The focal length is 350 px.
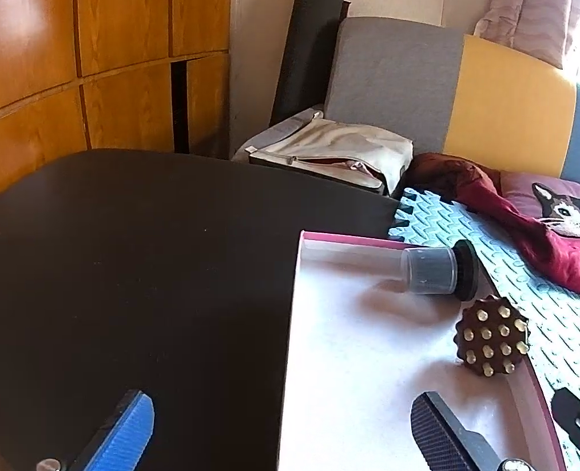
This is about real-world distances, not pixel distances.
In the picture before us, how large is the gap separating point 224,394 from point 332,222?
27.0 cm

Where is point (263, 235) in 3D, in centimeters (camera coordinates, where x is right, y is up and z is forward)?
(-3.0, 0.0, 40.7)

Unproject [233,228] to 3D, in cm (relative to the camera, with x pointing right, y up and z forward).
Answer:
(-6.8, 0.9, 41.8)

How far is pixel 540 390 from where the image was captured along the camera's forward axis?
18.9 cm

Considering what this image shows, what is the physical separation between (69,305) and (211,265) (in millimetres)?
155

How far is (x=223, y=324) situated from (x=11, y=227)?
0.414m

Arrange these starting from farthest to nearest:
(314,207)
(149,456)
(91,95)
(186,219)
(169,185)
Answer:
(91,95) > (169,185) > (314,207) > (186,219) > (149,456)

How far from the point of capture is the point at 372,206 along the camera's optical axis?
1.592 feet

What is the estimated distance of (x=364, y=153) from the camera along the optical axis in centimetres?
66.2

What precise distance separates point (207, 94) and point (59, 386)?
124.4 cm

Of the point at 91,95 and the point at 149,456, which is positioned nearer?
the point at 149,456

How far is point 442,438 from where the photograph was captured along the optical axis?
0.079 m

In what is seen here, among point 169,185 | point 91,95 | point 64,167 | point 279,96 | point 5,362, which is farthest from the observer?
point 279,96

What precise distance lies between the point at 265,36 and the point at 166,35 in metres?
0.456

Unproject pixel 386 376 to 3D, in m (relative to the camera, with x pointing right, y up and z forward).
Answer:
(0.071, -0.100, 0.233)

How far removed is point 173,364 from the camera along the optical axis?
0.809ft

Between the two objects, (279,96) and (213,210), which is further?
(279,96)

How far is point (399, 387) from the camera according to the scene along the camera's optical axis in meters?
0.225

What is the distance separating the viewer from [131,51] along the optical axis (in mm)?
853

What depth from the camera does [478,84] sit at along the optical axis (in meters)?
0.853

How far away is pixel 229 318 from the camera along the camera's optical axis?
29.2 centimetres

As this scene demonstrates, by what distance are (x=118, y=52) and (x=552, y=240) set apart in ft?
3.477

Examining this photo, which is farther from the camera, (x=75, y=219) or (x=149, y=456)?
(x=75, y=219)
